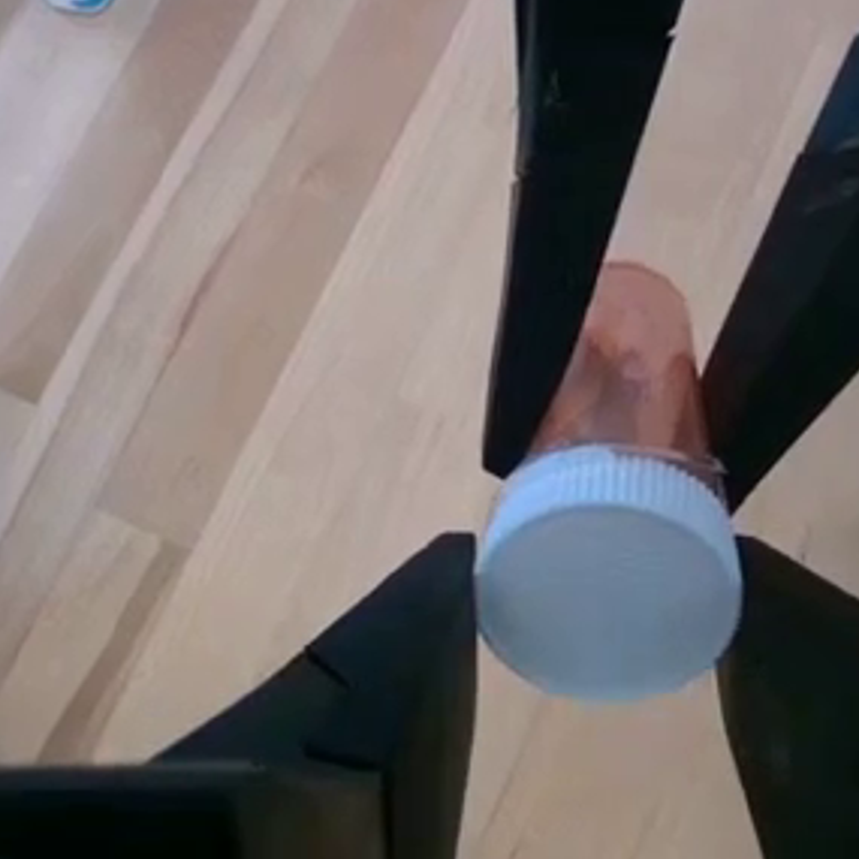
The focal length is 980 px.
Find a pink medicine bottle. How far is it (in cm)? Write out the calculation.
Position in the image: (610, 565)
Endpoints: (507, 482), (718, 482)
Size in pixels = 718 − 507 = 211 px
Physical size ≈ 2.2 cm
Depth = focal length × physical size ÷ size in pixels = 980 × 2.2 ÷ 211 = 10.2 cm
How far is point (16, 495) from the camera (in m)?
0.385
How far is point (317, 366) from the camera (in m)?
0.374
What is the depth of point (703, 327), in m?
0.345
